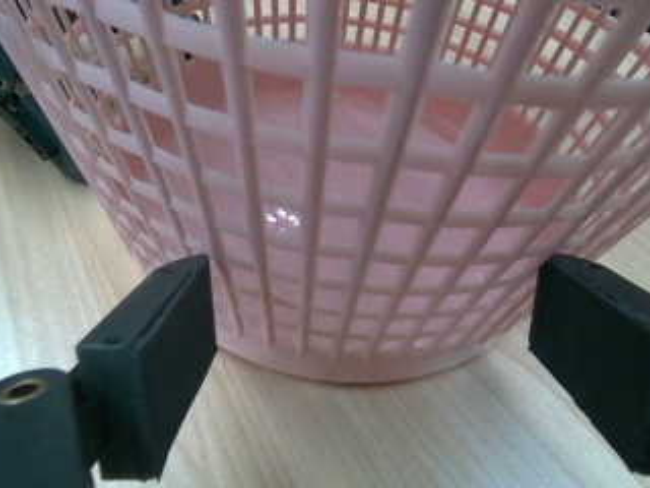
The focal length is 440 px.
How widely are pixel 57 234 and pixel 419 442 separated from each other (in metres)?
0.162

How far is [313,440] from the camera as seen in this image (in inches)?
5.44

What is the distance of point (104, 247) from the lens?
0.182 meters

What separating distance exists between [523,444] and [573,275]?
0.086 m

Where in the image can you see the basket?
[360,253]

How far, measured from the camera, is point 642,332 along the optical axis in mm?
66

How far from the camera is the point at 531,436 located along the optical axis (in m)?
0.144

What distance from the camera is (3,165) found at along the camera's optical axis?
20.8 centimetres

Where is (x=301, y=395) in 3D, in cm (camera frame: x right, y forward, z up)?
(-0.8, 14.7, -5.0)

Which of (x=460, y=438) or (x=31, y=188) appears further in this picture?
(x=31, y=188)

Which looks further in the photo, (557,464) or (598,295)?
(557,464)

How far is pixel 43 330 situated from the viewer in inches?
6.11

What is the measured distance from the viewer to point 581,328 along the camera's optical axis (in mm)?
79

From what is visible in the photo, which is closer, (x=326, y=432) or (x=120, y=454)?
(x=120, y=454)

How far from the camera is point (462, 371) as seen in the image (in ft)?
0.519

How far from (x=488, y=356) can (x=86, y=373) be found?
0.140 metres

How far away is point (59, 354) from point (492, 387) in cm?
14.9

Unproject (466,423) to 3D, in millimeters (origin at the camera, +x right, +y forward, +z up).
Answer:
(47, 145, -60)
